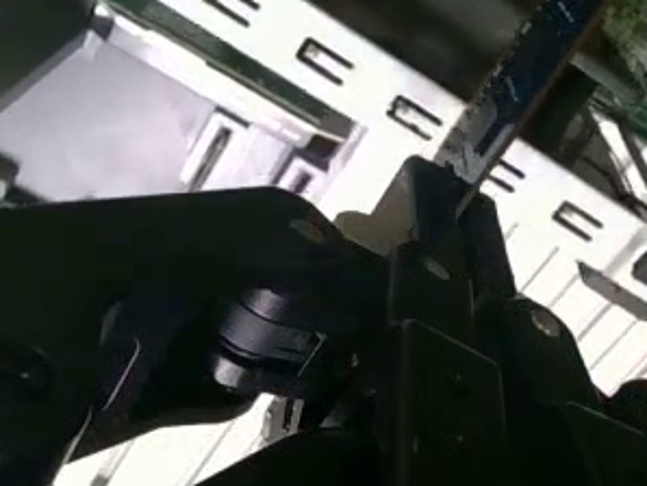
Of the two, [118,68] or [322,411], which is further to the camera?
[118,68]

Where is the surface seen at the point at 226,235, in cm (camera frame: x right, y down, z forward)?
(-1.1, -0.1, 10.5)

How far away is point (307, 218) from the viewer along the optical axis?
4.65 inches

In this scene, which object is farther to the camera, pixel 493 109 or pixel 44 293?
pixel 493 109

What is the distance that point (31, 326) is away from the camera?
0.080 m

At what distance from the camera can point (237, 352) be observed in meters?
0.107

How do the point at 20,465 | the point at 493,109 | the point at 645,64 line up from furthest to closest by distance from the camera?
the point at 645,64 > the point at 493,109 > the point at 20,465

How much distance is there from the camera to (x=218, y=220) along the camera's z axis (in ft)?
0.352

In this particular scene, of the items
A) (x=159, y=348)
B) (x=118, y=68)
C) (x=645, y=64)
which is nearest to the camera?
(x=159, y=348)

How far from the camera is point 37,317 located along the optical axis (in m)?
0.081

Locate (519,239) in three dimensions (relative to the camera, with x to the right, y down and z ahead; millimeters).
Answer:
(89, -1, 382)

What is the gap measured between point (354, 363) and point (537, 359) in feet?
0.080

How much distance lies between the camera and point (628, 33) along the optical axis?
32.0cm

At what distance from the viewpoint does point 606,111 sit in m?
0.336

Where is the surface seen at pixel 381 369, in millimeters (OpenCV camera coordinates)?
(6, 14, 93)

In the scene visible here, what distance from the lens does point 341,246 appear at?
0.117 meters

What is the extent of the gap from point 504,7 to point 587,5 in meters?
0.051

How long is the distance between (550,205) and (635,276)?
0.028 m

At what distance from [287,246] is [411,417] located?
3.5 cm

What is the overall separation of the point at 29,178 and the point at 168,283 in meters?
0.313

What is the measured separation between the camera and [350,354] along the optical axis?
11.0 centimetres

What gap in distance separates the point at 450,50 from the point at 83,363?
13.2cm

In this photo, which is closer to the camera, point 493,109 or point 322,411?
point 322,411
